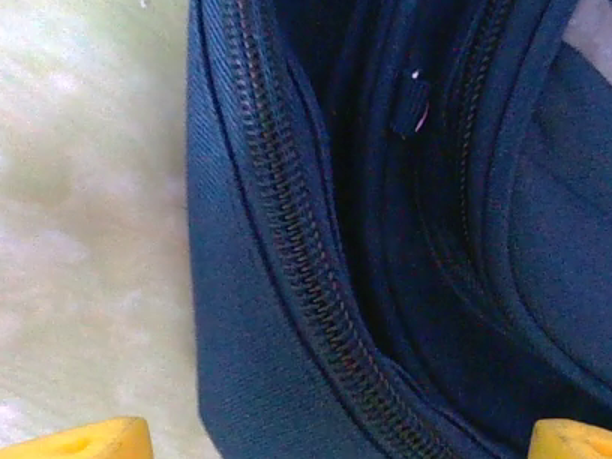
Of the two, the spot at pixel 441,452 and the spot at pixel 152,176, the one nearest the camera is the spot at pixel 441,452.
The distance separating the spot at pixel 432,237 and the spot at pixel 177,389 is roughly 7.4 centimeters.
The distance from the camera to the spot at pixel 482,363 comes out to 13.1 centimeters.
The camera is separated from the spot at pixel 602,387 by 12.7 centimeters.
